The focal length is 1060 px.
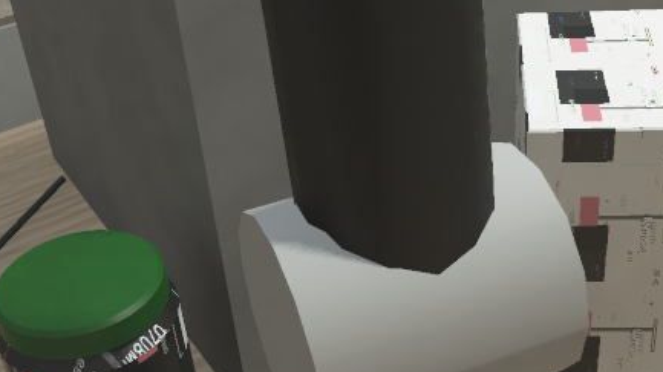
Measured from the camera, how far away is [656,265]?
38.5 centimetres

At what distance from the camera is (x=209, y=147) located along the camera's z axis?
0.418m

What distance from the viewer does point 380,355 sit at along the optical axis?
0.281 meters

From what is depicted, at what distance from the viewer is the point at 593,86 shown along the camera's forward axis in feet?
1.250

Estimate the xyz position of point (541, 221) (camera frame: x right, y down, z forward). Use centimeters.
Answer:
(5.9, 1.0, 29.6)

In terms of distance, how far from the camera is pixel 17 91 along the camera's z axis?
7.760 feet

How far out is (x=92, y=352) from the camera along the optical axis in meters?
0.401

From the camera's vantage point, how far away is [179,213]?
1.579ft

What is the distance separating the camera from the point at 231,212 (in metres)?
0.438

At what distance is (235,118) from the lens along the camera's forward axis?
418 mm
